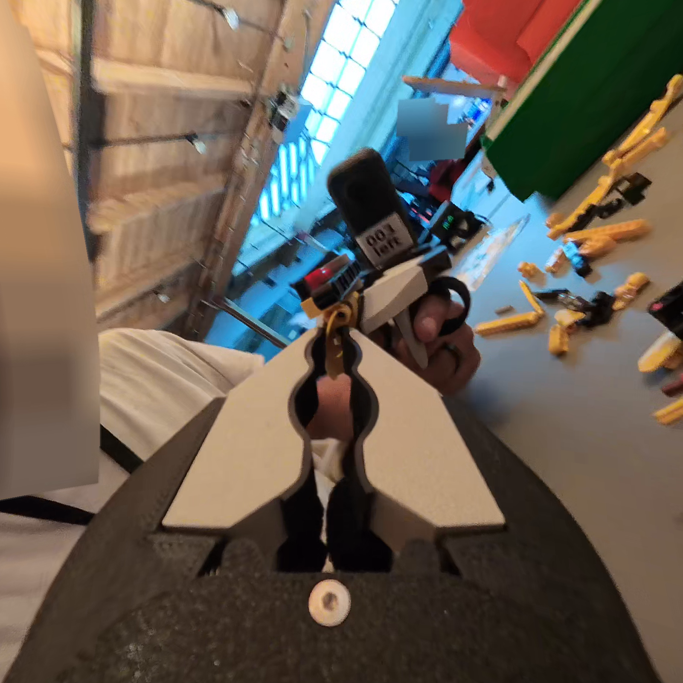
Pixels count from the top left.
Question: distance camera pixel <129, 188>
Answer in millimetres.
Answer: approximately 3933 millimetres

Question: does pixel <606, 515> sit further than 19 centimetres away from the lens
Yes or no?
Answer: no

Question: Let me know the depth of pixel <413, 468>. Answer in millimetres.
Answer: approximately 73 millimetres

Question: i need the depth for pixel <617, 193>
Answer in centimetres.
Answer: approximately 30.3 centimetres

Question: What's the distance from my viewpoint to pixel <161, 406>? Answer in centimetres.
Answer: approximately 35.2 centimetres

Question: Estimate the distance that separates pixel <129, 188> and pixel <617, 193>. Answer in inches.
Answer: approximately 186.2 inches

